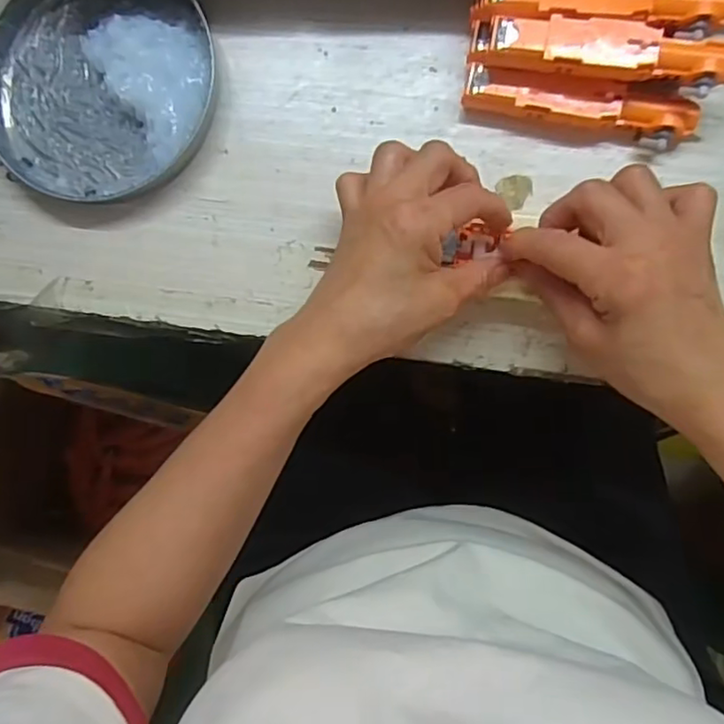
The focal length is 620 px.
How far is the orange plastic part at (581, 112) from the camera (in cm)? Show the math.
Edges: (462, 89), (699, 125)
True size ≈ 12.9 cm
Size in pixels = sqrt((699 - 462)^2 + (125 - 89)^2) = 240 px
Depth = focal length * true size / size in pixels = 620 * 12.9 / 240 = 33.3 cm
